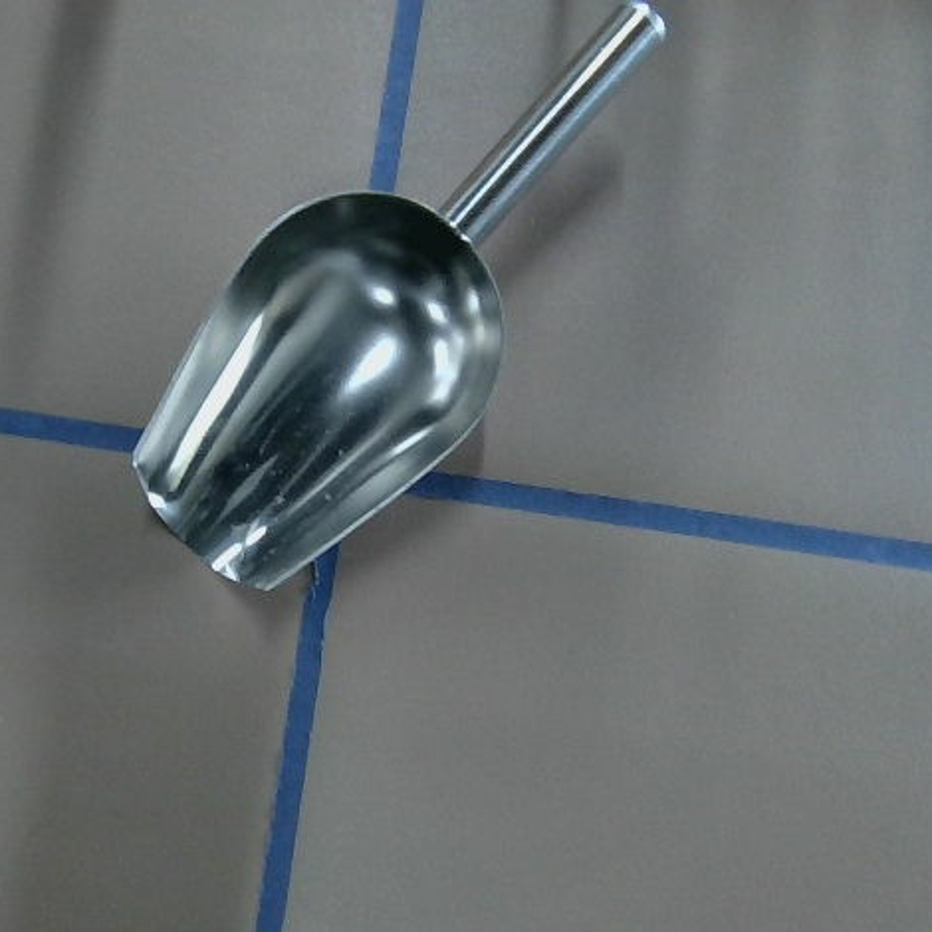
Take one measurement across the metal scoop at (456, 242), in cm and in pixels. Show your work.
Actual size ≈ 23.7 cm
Opposite edges: (171, 528), (662, 37)
Size in pixels = sqrt((662 - 171)^2 + (528 - 37)^2) = 694 px
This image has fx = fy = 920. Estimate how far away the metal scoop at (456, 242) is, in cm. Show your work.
Distance = focal length * actual size / size in pixels = 920 * 23.7 / 694 = 31.4 cm
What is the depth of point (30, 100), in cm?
36.1
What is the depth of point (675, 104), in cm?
35.0
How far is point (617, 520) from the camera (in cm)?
33.9
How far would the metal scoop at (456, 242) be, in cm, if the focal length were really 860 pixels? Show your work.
Distance = focal length * actual size / size in pixels = 860 * 23.7 / 694 = 29.4 cm
